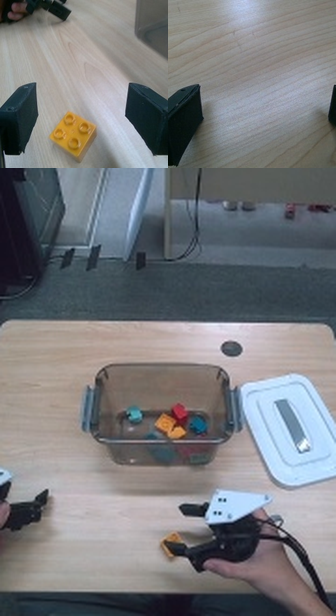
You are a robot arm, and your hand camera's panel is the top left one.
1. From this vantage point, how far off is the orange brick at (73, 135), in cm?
13.3
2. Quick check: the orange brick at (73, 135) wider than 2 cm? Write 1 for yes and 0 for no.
1
